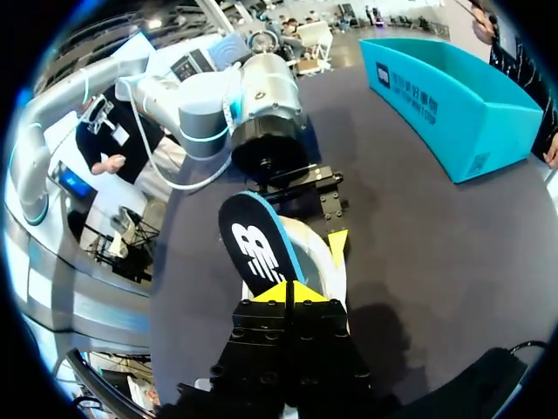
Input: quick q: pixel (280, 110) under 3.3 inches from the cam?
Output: no
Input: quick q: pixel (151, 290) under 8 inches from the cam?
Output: no
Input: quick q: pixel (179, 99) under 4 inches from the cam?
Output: no
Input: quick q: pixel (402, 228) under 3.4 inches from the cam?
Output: no
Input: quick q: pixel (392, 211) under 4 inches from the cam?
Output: no
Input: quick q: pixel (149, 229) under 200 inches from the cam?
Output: yes
